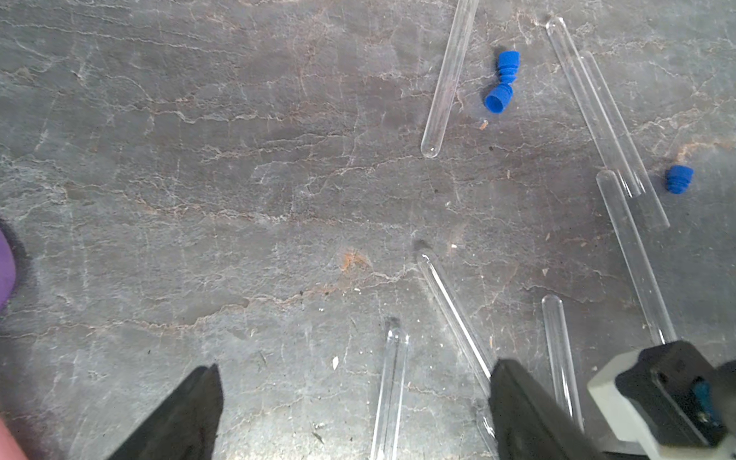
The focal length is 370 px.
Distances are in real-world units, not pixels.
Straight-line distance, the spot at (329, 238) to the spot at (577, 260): 7.6 inches.
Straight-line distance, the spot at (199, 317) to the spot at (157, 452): 5.9 inches.
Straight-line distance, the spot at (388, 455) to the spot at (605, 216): 9.2 inches.
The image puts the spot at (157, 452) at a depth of 2.8 inches.
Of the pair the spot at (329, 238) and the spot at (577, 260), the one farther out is the spot at (577, 260).
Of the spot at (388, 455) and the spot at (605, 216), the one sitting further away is the spot at (605, 216).
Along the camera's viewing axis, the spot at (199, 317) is 8.3 inches out.
